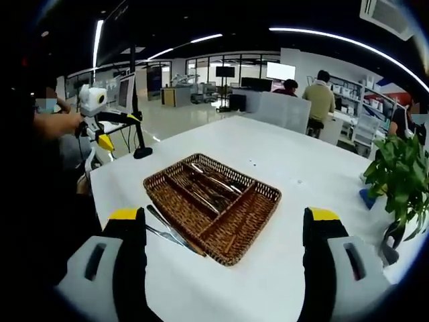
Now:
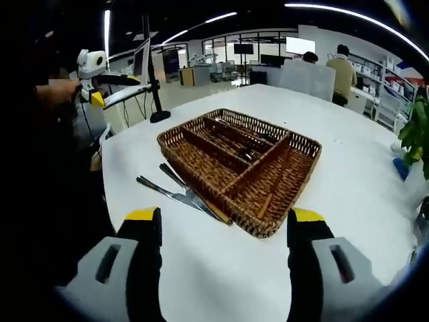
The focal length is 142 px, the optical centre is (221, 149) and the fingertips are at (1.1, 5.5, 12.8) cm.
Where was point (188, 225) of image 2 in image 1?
[174, 255]
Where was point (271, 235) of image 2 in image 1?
[235, 264]
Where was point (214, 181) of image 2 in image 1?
[192, 223]
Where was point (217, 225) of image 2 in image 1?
[195, 256]
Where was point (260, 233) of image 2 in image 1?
[226, 263]
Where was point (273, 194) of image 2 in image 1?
[237, 235]
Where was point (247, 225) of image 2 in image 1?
[216, 257]
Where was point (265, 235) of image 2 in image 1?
[229, 264]
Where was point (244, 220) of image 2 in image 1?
[214, 254]
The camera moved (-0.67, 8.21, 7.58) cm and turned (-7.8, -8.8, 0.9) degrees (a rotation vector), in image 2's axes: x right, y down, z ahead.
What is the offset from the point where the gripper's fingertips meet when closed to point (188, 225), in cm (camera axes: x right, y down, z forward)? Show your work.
Match in image 1: (174, 255)
Lens distortion: too large to triangulate
Depth ≈ 21.1 cm
Right of the camera ≈ -5.6 cm
Down from the camera ≈ 12.8 cm
Offset = (right, down, depth) - fingertips = (-5.6, 12.8, 21.1) - (1.1, 5.5, 12.8) = (-6.7, 7.3, 8.3) cm
Between the fingers? no
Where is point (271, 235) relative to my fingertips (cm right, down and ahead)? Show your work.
Match in image 1: (235, 264)
Lens distortion: too large to triangulate
Depth ≈ 18.2 cm
Right of the camera ≈ 7.8 cm
Down from the camera ≈ 13.3 cm
Offset = (right, down, depth) - fingertips = (7.8, 13.3, 18.2) - (1.1, 5.5, 12.8) = (6.7, 7.8, 5.4) cm
Between the fingers? no
